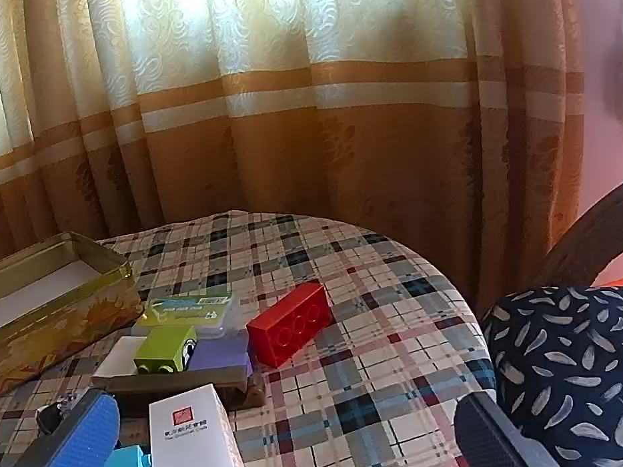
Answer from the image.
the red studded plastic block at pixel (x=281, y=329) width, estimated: 4 centimeters
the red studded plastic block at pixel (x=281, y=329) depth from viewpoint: 27 centimeters
